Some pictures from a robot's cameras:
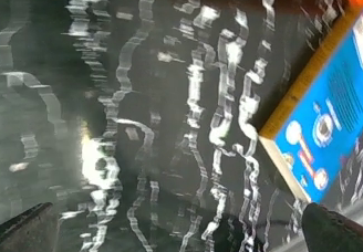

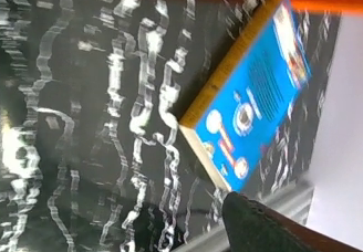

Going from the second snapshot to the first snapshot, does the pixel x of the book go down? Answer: No
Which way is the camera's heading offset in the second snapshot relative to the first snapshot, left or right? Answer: Right
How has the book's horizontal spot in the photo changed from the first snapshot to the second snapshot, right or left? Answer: Left
